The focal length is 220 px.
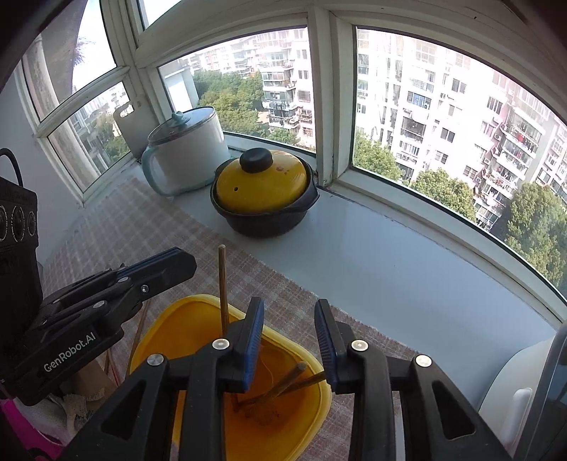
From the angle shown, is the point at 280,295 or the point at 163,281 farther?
the point at 280,295

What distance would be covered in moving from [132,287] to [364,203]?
387 mm

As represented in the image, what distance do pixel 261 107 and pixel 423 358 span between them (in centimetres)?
52.9

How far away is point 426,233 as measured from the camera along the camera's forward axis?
13.06 inches

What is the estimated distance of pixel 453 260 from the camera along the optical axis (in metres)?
0.297

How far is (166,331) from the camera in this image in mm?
156

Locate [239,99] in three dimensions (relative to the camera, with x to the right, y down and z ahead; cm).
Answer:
(-11.4, -36.7, 44.3)

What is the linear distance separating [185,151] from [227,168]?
5.09 inches

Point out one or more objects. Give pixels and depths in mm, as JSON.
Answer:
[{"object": "yellow container", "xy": [199, 320], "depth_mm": 173}]

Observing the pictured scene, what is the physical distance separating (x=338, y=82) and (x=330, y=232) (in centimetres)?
24.7

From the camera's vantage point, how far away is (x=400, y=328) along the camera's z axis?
0.829 feet

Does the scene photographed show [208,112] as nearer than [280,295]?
No

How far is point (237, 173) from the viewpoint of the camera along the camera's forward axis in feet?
1.029

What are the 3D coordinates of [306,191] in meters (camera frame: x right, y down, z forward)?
(0.030, -0.079, 0.304)

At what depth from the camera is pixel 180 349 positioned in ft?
0.565

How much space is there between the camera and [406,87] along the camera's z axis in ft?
0.720

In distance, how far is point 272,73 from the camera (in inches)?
13.22

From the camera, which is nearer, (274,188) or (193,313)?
(193,313)
